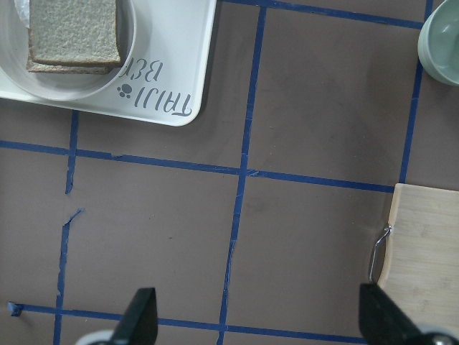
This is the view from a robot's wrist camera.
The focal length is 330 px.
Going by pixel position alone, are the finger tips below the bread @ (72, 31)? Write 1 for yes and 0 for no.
1

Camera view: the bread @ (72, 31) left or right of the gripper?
Left

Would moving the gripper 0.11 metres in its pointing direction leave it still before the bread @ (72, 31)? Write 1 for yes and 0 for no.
1

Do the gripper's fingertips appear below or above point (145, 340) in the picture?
Above

